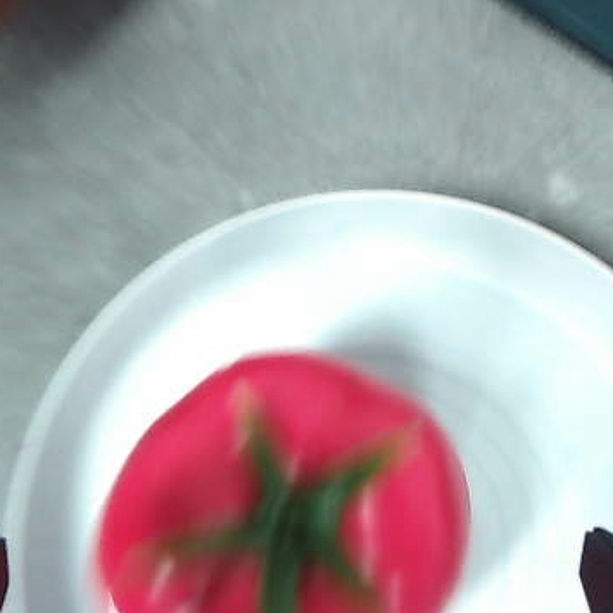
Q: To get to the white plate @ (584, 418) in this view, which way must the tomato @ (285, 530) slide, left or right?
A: Right.
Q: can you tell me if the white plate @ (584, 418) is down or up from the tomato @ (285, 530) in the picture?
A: Up.
